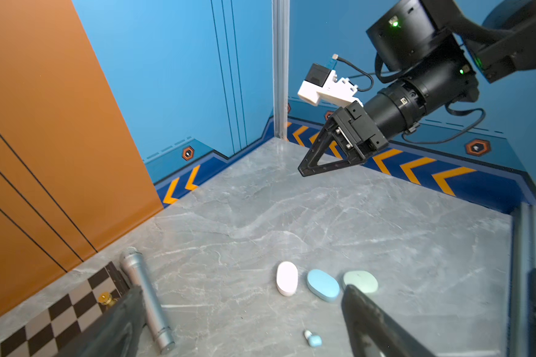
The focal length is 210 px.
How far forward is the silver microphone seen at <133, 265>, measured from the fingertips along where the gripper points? 10.5 in.
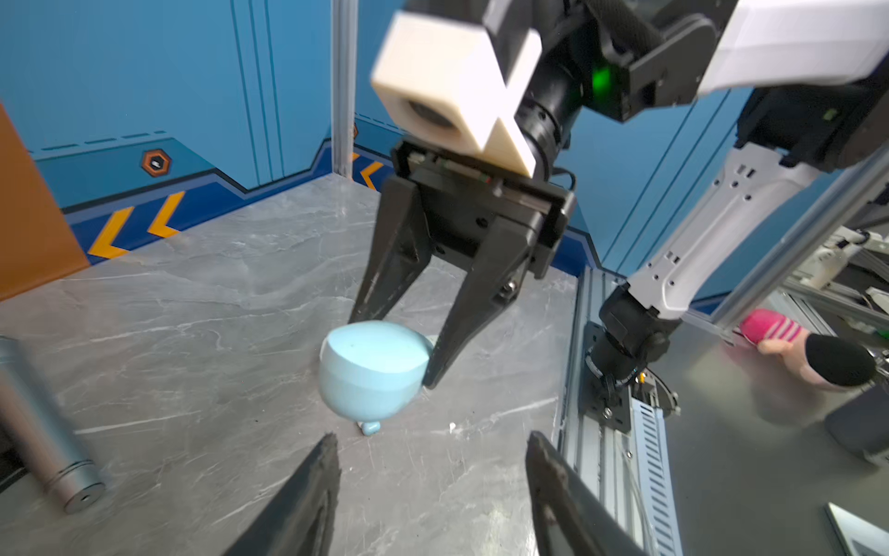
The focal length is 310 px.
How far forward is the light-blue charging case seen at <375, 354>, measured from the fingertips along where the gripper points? 1.4 in.
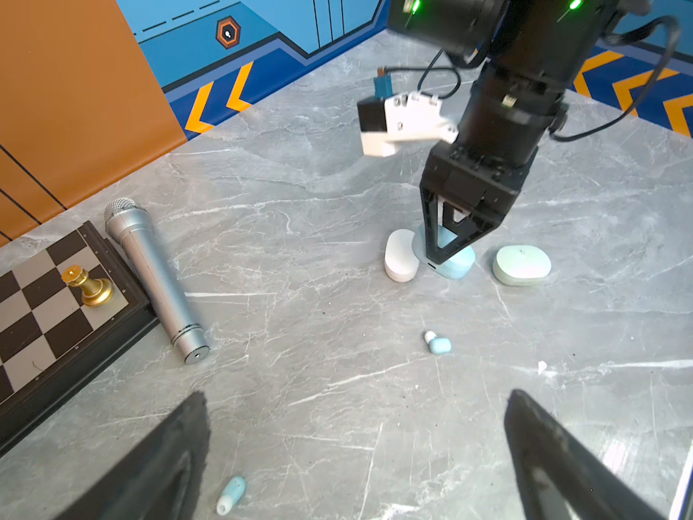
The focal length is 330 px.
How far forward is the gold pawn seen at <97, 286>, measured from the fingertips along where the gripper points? 8.7 in.
